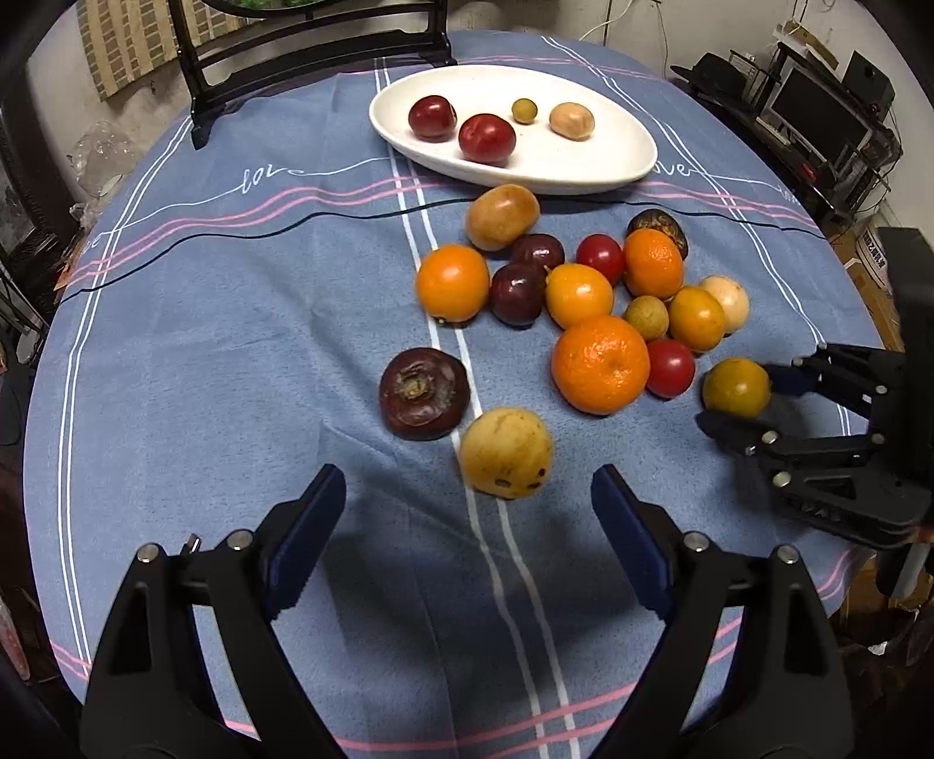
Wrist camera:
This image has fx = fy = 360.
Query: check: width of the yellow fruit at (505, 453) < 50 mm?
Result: yes
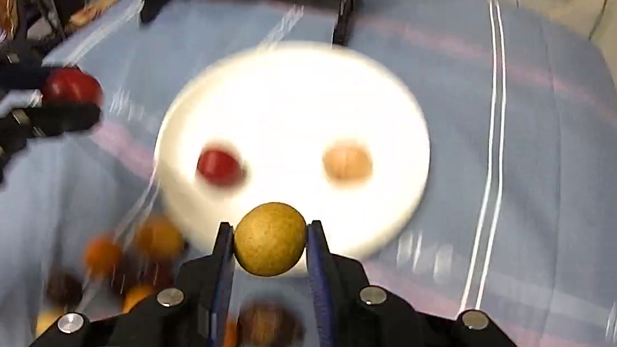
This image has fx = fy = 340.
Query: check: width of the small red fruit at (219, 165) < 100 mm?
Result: yes
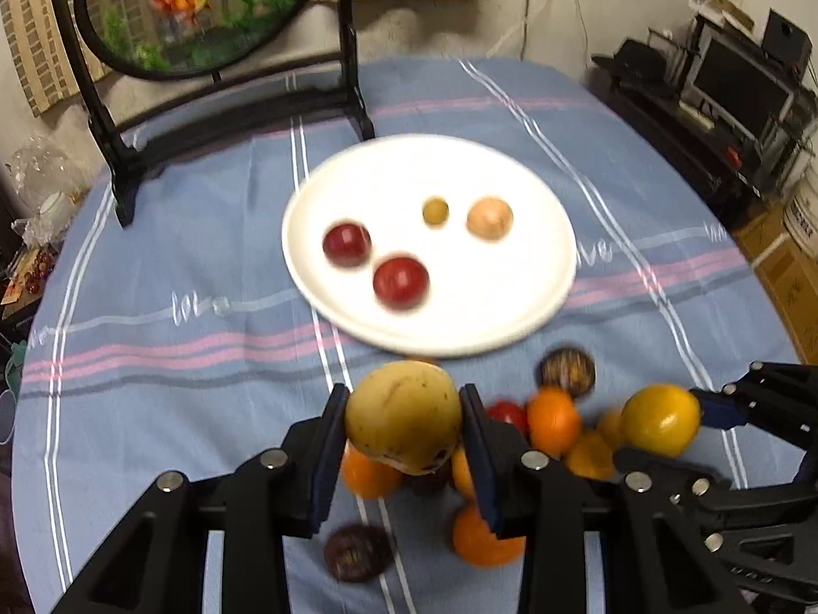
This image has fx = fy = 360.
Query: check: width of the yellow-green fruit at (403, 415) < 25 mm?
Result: no
